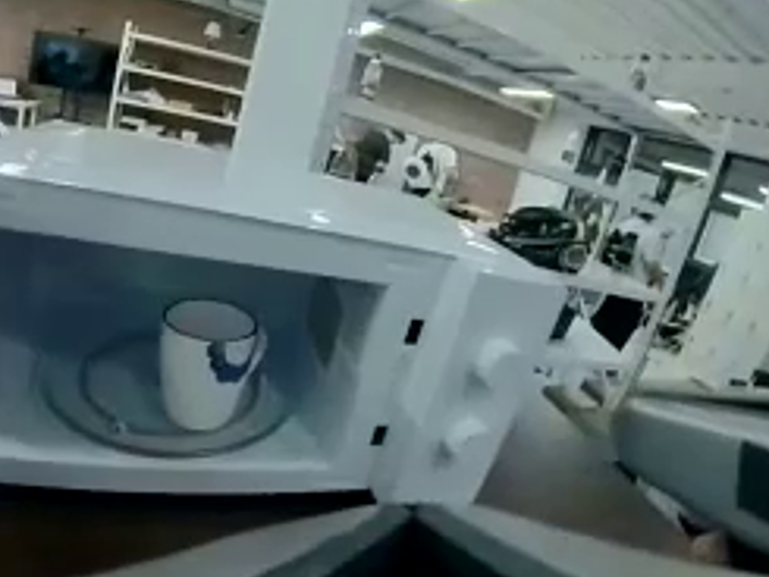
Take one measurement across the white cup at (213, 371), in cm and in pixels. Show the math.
Actual size ≈ 10.1 cm
Opposite edges: (213, 302), (213, 428)
Size in the image = 428 - 302 = 126 px
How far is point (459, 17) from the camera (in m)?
1.428
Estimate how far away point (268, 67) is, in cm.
116.2
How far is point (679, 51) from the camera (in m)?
3.494
